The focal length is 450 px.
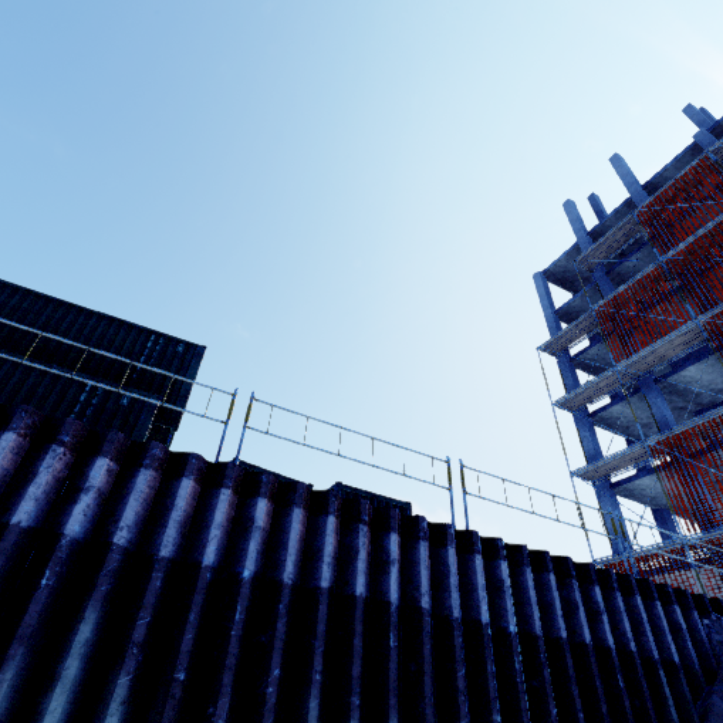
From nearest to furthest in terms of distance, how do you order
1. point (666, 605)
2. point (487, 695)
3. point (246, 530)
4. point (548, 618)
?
point (246, 530) < point (487, 695) < point (548, 618) < point (666, 605)

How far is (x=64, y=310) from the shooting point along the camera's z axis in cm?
1120

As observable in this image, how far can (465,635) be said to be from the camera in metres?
6.65

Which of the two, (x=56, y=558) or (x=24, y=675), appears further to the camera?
(x=56, y=558)

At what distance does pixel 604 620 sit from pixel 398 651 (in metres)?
3.97

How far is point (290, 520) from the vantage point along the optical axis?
6.09 m

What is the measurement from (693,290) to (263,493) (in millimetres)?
22123

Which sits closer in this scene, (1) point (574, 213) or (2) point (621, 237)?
(2) point (621, 237)

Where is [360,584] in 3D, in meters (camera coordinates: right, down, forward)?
(-0.04, 2.86, 6.11)

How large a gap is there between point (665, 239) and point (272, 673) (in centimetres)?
2821

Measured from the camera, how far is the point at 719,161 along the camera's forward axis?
22548 millimetres

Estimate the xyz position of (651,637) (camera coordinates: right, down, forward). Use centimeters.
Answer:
(479, 455, 819)

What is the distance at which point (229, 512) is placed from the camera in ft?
19.0

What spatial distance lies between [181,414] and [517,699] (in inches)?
343

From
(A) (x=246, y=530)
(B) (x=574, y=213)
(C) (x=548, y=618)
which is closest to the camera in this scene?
(A) (x=246, y=530)

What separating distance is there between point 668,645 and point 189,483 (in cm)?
841

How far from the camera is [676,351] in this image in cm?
2181

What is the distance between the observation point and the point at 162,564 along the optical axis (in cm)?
509

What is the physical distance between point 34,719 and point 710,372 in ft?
87.8

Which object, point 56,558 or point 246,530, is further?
point 246,530

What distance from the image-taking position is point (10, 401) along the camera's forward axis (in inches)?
331

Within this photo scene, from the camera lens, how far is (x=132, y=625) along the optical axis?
4.71 m

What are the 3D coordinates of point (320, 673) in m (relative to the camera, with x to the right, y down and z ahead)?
(-0.49, 3.49, 5.36)
